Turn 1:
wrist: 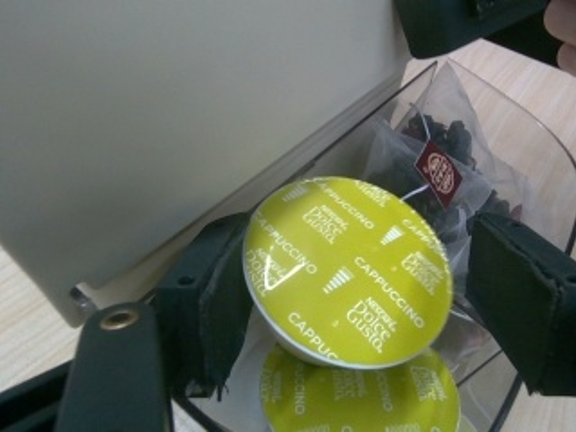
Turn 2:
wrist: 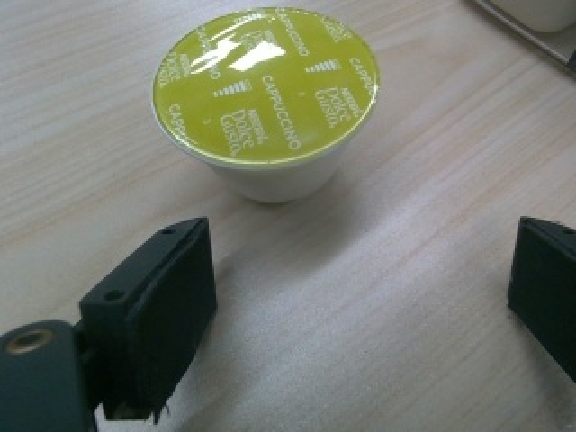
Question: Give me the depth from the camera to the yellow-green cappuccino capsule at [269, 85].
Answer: From the viewpoint of this photo, the yellow-green cappuccino capsule at [269, 85] is 3.7 inches away.

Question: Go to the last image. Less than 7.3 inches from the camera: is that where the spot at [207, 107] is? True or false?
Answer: true

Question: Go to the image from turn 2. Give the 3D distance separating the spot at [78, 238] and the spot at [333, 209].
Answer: The distance of the spot at [78, 238] from the spot at [333, 209] is about 3.0 inches.

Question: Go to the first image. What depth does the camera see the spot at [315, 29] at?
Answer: The camera is separated from the spot at [315, 29] by 3.9 inches.

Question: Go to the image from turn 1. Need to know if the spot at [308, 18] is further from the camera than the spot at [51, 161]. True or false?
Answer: true

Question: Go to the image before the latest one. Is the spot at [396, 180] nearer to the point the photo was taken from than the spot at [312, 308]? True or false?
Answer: false

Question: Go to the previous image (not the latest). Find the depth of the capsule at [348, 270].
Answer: The z-distance from the camera to the capsule at [348, 270] is 3.2 inches.

